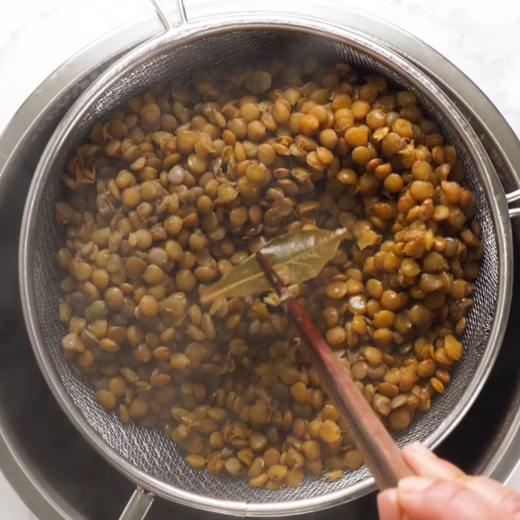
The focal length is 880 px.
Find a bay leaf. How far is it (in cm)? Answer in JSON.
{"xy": [283, 260], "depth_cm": 30.5}
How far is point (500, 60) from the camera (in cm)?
36.8
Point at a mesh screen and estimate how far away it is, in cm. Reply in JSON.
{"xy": [50, 241], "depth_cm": 33.5}
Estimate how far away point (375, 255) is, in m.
0.327
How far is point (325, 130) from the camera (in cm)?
32.5
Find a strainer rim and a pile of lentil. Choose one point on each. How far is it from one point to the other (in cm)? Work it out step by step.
Strainer rim: at (35, 200), depth ≈ 31.7 cm
Pile of lentil: at (221, 214), depth ≈ 33.0 cm
Difference across the image ≈ 6.7 cm
Depth difference = 33.0 − 31.7 = 1.3 cm
Total distance = √(difference across the image² + depth difference²) = √(6.7² + 1.3²) = 6.8 cm
